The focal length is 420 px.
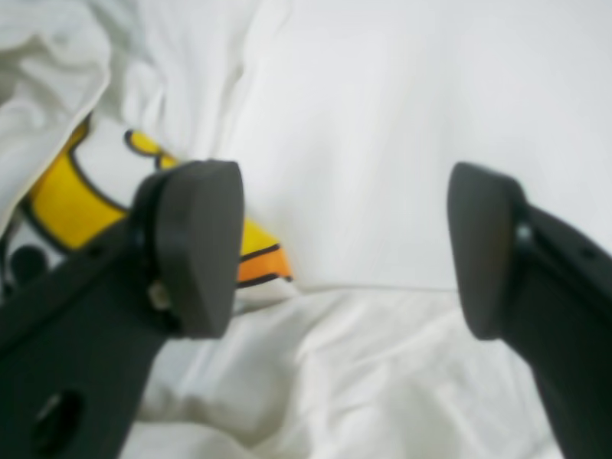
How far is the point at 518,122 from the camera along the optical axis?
10.58 inches

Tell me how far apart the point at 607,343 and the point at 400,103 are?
0.244 m

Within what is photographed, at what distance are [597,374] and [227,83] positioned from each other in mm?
255

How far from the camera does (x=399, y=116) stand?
0.277 m

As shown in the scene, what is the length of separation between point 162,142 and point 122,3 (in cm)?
9.9

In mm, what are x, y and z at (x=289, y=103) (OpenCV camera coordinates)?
(-11, -86, 284)

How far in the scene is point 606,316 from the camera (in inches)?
2.31

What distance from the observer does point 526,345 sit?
0.078 meters

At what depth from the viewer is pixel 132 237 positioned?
8.2 cm

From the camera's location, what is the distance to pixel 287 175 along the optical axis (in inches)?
10.60

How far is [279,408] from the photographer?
0.639 ft

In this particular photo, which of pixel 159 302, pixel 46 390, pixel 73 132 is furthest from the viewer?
pixel 73 132

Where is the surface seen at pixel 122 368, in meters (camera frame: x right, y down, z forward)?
(-0.033, 0.025, 0.080)

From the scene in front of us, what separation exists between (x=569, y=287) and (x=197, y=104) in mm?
241

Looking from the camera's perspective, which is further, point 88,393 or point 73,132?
point 73,132

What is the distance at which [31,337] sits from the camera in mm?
61

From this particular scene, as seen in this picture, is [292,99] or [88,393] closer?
[88,393]

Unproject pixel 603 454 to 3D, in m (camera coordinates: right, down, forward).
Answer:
(0.046, 0.035, 0.062)

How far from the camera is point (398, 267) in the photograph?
0.824ft

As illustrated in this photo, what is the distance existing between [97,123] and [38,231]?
0.219ft

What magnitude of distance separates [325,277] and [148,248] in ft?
0.571

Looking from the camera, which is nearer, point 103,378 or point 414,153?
point 103,378

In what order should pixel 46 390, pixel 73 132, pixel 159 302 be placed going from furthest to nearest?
pixel 73 132 → pixel 159 302 → pixel 46 390
